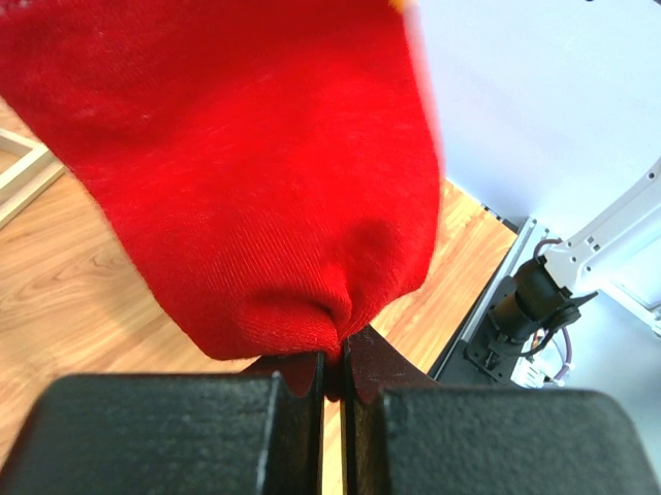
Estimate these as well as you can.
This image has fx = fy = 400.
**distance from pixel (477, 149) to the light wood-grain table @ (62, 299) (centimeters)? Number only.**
73.5

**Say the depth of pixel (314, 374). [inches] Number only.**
3.1

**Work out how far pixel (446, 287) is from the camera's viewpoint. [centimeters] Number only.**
62.0

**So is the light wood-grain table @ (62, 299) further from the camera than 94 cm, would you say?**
No

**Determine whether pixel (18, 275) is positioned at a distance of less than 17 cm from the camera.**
No

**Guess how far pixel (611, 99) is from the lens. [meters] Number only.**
0.640

